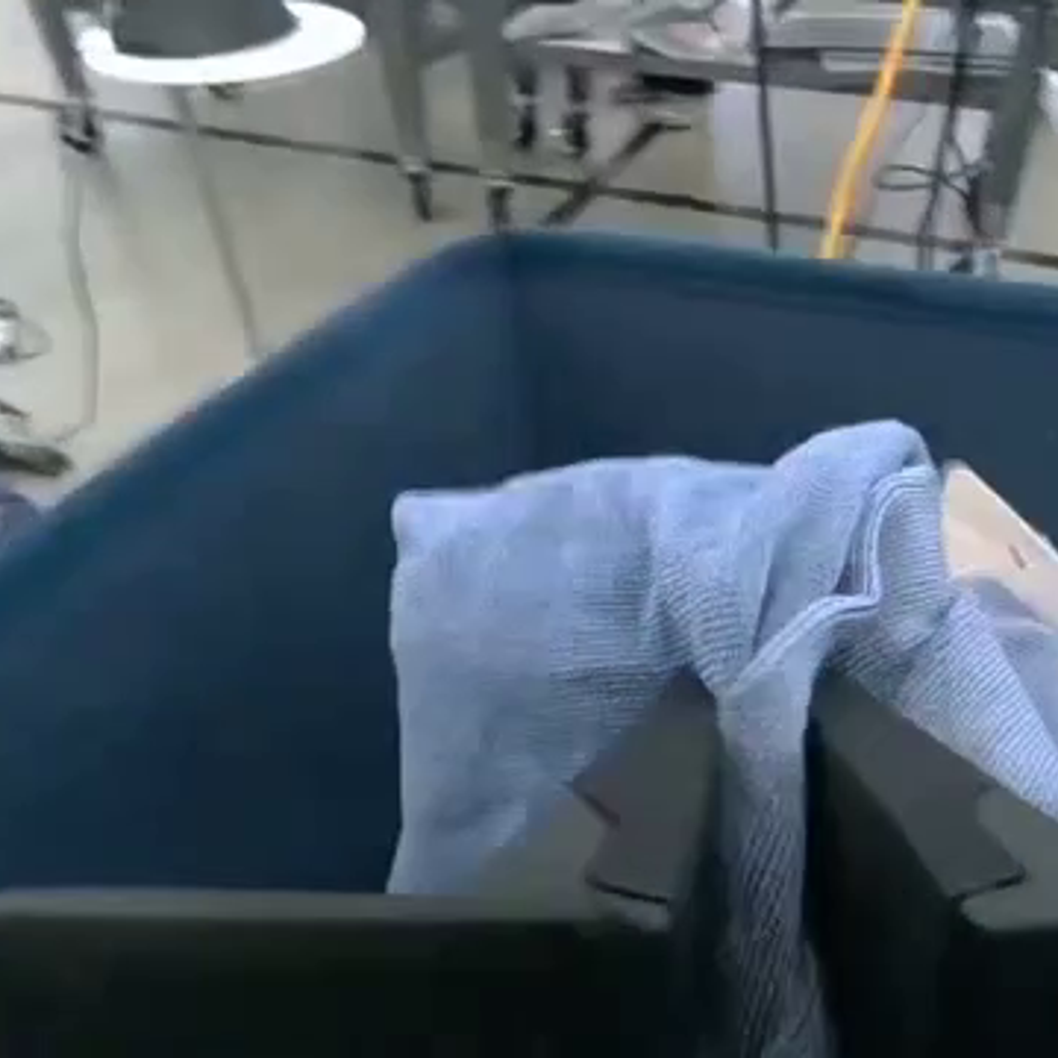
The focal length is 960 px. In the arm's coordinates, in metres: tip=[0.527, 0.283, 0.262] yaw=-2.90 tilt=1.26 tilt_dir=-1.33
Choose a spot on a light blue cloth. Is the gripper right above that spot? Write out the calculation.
Light blue cloth: pixel (609, 618)
Where the gripper would land: (762, 703)
Error right in the picture ≈ -0.017 m
Error up in the picture ≈ 0.007 m
Picture right, in the arm's axes = (cos(yaw), sin(yaw)) = (cos(-2.90), sin(-2.90)) = (-0.971, -0.239)
Picture up, in the arm's axes = (-sin(yaw), cos(yaw)) = (0.239, -0.971)
Move = error right × picture right + error up × picture up = -0.017 × (-0.971, -0.239) + 0.007 × (0.239, -0.971) = (0.018, -0.003) m
New position = tip + move = (0.527, 0.283) + (0.018, -0.003) = (0.545, 0.280) m
Distance to move = √(0.018² + (-0.003)²) = 0.018 m
Lined up (within 0.02 m)? 0.018 < 0.02, so yes
